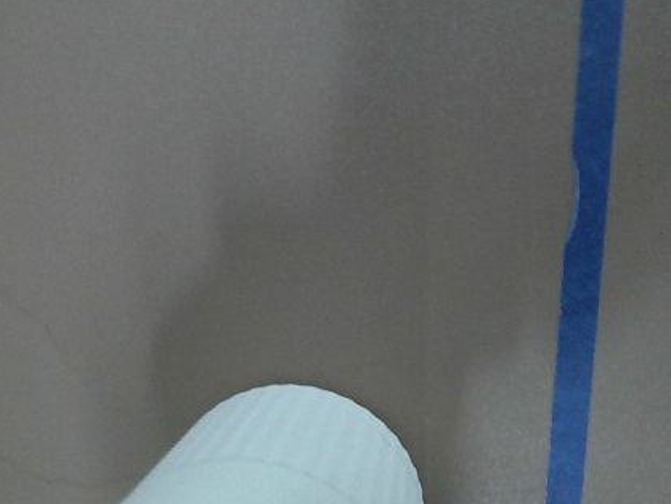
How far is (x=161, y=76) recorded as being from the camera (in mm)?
203

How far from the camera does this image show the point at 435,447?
209 mm

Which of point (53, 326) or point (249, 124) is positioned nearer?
point (249, 124)

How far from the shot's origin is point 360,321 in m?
0.206

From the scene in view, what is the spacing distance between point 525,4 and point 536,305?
7.6 centimetres

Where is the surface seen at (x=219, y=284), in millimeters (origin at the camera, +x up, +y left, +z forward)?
(-9, 33, 211)

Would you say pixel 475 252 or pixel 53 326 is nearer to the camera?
pixel 475 252

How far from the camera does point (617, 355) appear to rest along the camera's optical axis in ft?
0.644

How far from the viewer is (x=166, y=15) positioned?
200 millimetres

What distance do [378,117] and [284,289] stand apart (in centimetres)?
5.3

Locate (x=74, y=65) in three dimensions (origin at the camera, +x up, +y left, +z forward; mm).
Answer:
(51, 71, 206)

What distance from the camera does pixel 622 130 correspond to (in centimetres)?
18.6

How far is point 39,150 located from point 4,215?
0.075ft

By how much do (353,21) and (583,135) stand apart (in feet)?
0.212

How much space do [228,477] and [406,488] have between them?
0.057 metres

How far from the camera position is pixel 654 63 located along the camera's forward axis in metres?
0.183

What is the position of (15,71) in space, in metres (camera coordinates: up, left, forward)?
(0.050, 0.089, 0.210)

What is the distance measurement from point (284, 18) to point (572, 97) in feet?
0.248

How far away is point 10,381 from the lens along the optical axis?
0.746 ft

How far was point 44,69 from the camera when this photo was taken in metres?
0.208
